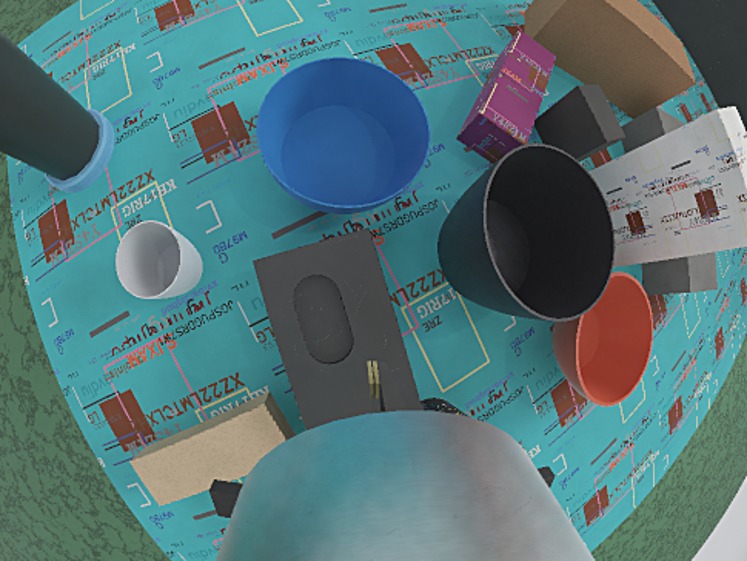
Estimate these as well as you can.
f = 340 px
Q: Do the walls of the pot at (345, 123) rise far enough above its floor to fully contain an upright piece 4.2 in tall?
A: No
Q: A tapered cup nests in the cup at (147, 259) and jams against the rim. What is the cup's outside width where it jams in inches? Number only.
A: 2.1
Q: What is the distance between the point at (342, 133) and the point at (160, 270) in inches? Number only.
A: 8.2
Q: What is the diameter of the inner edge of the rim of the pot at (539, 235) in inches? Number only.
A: 4.8
